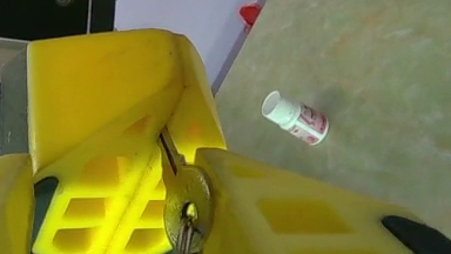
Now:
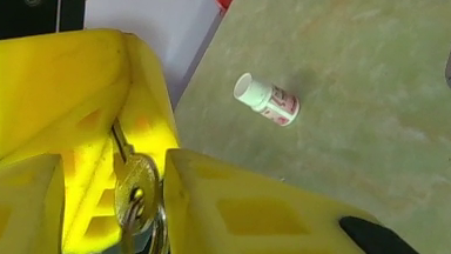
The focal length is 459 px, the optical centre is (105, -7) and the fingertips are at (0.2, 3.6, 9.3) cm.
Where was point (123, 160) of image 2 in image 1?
[173, 171]
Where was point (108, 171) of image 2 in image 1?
[155, 181]
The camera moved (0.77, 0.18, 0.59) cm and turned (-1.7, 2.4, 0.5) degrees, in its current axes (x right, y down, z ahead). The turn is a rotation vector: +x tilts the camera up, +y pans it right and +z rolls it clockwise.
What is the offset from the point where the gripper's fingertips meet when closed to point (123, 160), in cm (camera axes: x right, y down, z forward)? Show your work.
Same point in image 1: (173, 171)
Lens distortion: small
With the camera's turn undone = (173, 171) rotated by (1.7, -2.4, -0.5) degrees = (154, 154)
Shift in x = 154 - 123 = 31 px
Pixels from centre = 154 - 105 = 49 px
Depth = (focal length · move right - pixels from centre · move ahead) / shift = (459 · 0.77 - 49 · 0.59) / 31 = (353.43 - 28.91) / 31 = 324.52 / 31 = 10.5 cm
Right of the camera = (x - centre x) · depth / focal length = (123 - 105) · 10.5 / 459 = 0.4 cm
Down from the camera = (y - centre y) · depth / focal length = (160 - (-7)) · 10.5 / 459 = 3.8 cm
From the fingertips = (right, down, depth) - fingertips = (0.4, 3.8, 10.5) - (0.2, 3.6, 9.3) = (0.2, 0.2, 1.2) cm
Would closing now pinch that exact spot? maybe
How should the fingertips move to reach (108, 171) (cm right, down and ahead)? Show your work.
Same point in image 1: (155, 181)
Lens distortion: small
With the camera's turn undone = (155, 181) rotated by (1.7, -2.4, -0.5) degrees = (137, 164)
Shift in x = 137 - 108 = 29 px
Pixels from centre = 137 - 105 = 32 px
Depth = (focal length · move right - pixels from centre · move ahead) / shift = (459 · 0.77 - 32 · 0.59) / 29 = (353.43 - 18.88) / 29 = 334.55 / 29 = 11.5 cm
Right of the camera = (x - centre x) · depth / focal length = (108 - 105) · 11.5 / 459 = 0.1 cm
Down from the camera = (y - centre y) · depth / focal length = (171 - (-7)) · 11.5 / 459 = 4.5 cm
From the fingertips = (right, down, depth) - fingertips = (0.1, 4.5, 11.5) - (0.2, 3.6, 9.3) = (-0.1, 0.9, 2.2) cm
Would closing now pinch that exact spot? no
